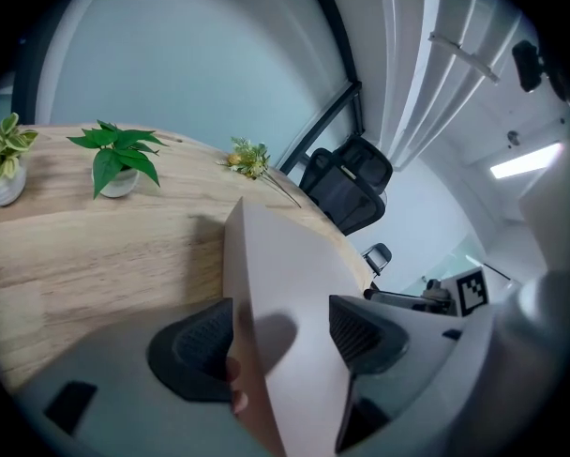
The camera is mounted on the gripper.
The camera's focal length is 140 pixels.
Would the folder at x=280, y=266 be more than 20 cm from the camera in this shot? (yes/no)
no

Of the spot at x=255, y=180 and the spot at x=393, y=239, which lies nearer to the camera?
spot at x=255, y=180

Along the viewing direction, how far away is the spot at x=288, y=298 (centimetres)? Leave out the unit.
11.5

